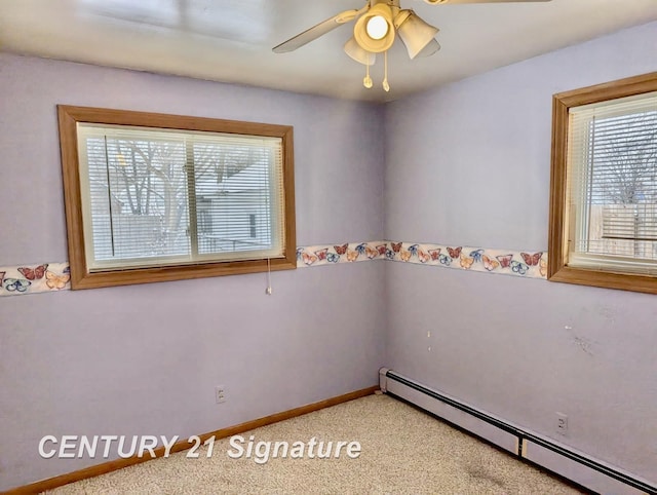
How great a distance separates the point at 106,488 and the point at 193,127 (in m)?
2.10

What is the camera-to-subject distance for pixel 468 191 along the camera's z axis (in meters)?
2.77

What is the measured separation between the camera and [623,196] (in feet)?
6.82

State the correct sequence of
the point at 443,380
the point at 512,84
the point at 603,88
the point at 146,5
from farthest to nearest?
the point at 443,380 → the point at 512,84 → the point at 603,88 → the point at 146,5

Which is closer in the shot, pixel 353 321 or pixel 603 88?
pixel 603 88

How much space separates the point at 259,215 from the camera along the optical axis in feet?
9.64

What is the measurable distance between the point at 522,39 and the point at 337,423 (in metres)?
2.58

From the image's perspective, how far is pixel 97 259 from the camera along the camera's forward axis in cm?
242

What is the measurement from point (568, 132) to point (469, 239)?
848 millimetres

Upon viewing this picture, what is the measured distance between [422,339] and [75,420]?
7.46ft

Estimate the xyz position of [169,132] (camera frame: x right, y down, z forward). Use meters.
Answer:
(-0.96, -0.69, 2.58)

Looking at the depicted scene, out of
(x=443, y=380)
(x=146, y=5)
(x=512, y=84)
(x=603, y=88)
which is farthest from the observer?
(x=443, y=380)

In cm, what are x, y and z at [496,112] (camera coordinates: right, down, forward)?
(102, -82, 258)

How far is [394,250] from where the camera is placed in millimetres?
3375

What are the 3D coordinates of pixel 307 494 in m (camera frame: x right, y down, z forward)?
(-0.11, 1.31, 2.26)

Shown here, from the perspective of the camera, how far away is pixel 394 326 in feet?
11.2

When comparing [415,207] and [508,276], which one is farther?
[415,207]

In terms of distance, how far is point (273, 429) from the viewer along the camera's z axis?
2926 millimetres

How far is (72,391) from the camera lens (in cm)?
235

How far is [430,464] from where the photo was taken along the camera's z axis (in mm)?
2496

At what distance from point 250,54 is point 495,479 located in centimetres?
264

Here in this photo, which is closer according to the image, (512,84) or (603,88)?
(603,88)

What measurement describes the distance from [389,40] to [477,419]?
7.72ft
